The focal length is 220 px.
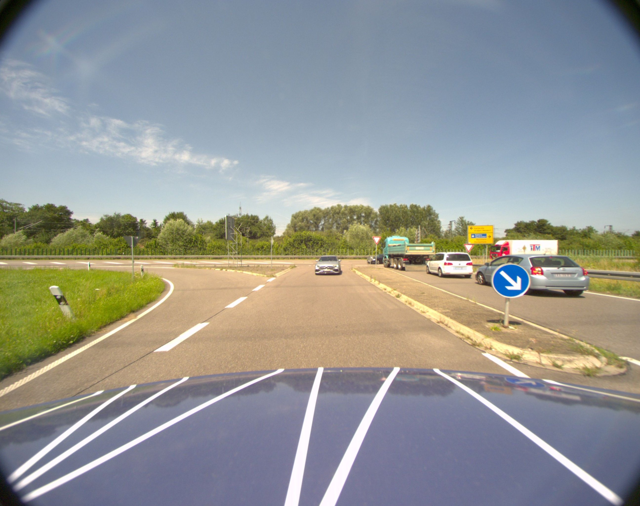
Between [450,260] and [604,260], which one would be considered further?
[604,260]

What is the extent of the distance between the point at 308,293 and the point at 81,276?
2002 cm

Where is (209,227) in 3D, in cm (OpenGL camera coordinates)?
(-3807, 956, -7670)

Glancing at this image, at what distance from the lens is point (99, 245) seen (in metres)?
41.1

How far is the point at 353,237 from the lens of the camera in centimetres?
4632

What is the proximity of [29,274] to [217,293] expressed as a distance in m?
24.1

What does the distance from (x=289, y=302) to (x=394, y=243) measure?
19.0 metres

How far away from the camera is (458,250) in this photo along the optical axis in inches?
1814

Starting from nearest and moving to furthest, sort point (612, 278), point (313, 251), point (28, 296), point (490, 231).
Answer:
point (612, 278)
point (28, 296)
point (490, 231)
point (313, 251)

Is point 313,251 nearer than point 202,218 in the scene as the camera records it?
Yes

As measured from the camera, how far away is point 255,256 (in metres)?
40.2

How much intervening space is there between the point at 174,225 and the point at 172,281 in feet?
105

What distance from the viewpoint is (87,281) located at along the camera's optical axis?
50.7ft

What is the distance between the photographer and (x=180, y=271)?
21319 millimetres

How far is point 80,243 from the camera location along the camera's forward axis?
42.7 m

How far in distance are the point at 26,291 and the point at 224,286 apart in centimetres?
1072

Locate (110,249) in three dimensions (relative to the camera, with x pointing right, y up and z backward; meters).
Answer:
(-38.02, 0.99, -40.55)

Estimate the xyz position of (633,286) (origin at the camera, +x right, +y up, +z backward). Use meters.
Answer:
(12.50, -1.24, -8.99)

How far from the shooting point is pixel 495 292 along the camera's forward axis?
3.95 m

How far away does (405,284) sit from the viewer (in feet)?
36.3

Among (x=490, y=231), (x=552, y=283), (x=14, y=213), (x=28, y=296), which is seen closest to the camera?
(x=552, y=283)

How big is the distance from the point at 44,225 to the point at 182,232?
205 feet

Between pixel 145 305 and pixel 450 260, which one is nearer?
pixel 145 305
